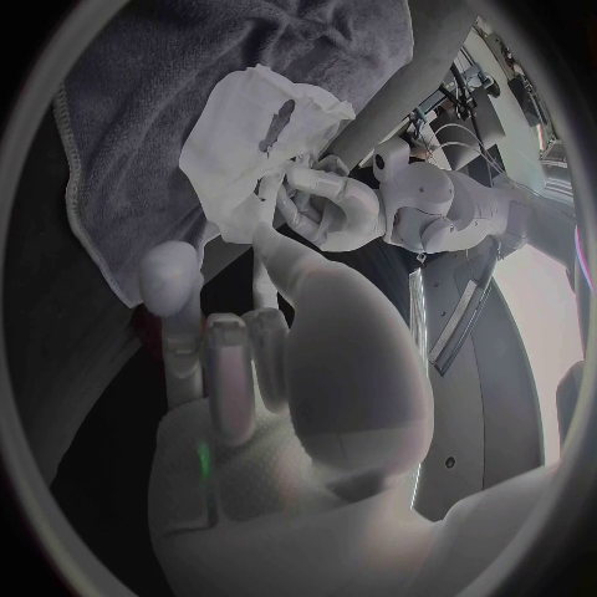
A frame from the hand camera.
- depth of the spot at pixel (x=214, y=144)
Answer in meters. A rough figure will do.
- 0.09 m.
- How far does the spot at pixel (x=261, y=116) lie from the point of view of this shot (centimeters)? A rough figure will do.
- Roughly 9 cm from the viewpoint.
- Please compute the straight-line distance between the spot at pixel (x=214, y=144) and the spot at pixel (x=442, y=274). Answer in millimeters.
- About 2563 mm.
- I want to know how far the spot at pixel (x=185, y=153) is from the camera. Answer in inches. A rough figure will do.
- Close to 3 in.
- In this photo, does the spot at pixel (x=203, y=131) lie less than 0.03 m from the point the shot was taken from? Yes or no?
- No.
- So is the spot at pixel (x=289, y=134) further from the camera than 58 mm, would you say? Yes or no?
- Yes.
